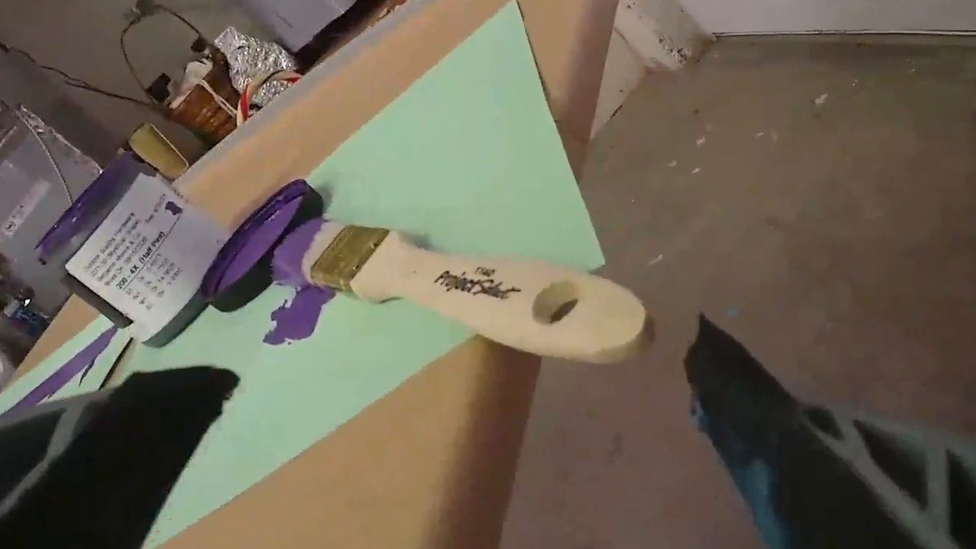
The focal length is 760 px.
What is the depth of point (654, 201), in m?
1.56
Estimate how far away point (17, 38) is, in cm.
207.4
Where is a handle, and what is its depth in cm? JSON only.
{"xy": [548, 309], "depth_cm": 16.0}
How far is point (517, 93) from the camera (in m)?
0.28
